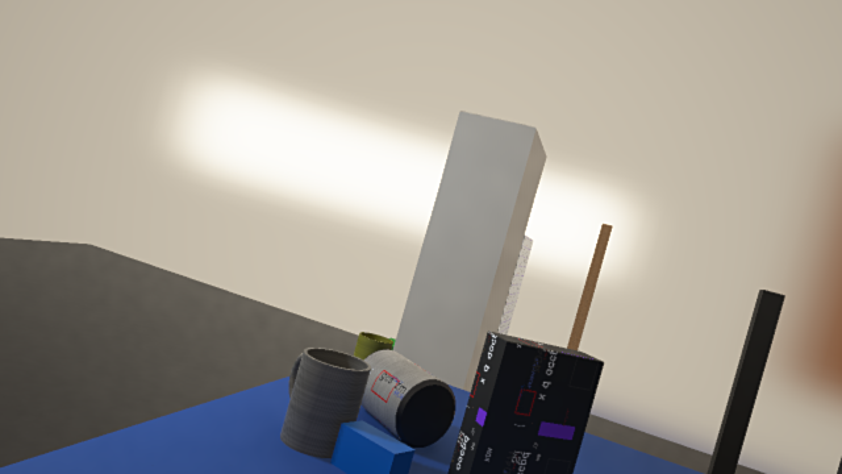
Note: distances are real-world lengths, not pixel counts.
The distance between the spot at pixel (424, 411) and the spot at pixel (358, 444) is 12cm.
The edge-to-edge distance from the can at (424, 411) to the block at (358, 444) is 7cm.
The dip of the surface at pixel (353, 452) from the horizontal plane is 90°.
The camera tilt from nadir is 90°.
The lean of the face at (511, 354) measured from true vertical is 1°.
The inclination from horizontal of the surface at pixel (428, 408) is 90°.
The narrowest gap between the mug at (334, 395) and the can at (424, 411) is 5cm.
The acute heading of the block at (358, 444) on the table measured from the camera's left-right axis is 37°.
